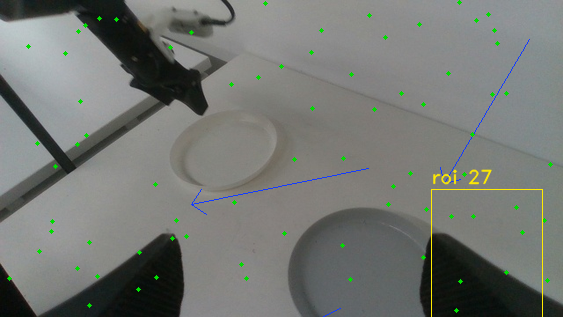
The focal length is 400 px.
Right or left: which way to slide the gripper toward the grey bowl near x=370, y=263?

Right.

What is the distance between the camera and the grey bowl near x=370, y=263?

About 50.4 cm.

